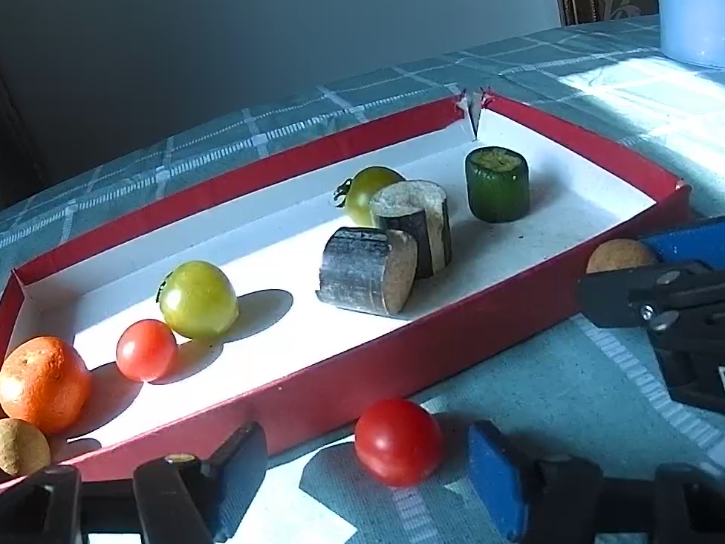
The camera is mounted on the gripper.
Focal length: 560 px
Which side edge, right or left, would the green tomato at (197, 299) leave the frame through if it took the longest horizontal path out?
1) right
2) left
1
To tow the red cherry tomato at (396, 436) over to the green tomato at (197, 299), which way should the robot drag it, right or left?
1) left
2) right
1
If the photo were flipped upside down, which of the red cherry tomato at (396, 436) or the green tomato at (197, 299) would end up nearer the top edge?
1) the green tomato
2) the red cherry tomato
2
